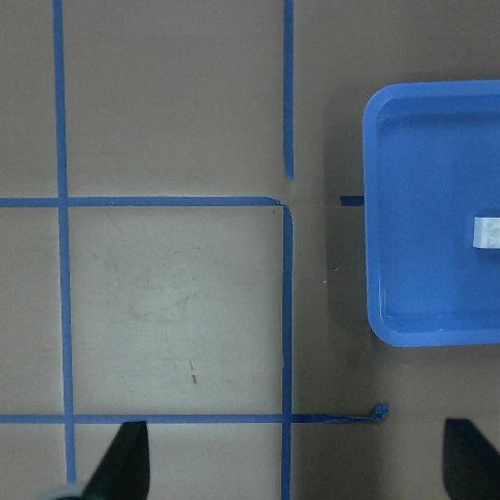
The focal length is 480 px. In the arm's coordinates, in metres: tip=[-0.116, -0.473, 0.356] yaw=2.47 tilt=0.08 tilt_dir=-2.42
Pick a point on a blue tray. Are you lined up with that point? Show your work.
Blue tray: pixel (458, 151)
Where the gripper would land: (270, 293)
Offset right in the image ≈ 0.203 m
Offset up in the image ≈ 0.148 m
Image right, in the arm's axes = (cos(yaw), sin(yaw)) = (cos(2.47), sin(2.47)) = (-0.783, 0.622)
Image up, in the arm's axes = (-sin(yaw), cos(yaw)) = (-0.622, -0.783)
Move = offset right × image right + offset up × image up = 0.203 × (-0.783, 0.622) + 0.148 × (-0.622, -0.783) = (-0.251, 0.010) m
Target = tip + move = (-0.116, -0.473) + (-0.251, 0.010) = (-0.367, -0.463) m
Distance to move = √((-0.251)² + 0.010²) = 0.251 m
Lined up (within 0.02 m)? 0.251 ≥ 0.02, so no
